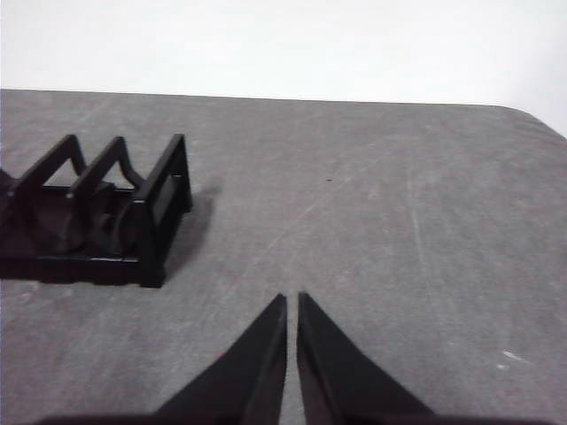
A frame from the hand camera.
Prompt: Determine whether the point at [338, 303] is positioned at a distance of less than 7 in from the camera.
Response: No.

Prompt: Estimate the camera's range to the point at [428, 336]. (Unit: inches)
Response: 11.1 in.

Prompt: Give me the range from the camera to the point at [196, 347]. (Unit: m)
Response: 0.265 m.

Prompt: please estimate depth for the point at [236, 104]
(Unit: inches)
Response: 26.5 in.

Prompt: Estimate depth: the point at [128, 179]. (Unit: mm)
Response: 369 mm.

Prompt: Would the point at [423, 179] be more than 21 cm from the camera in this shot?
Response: Yes.

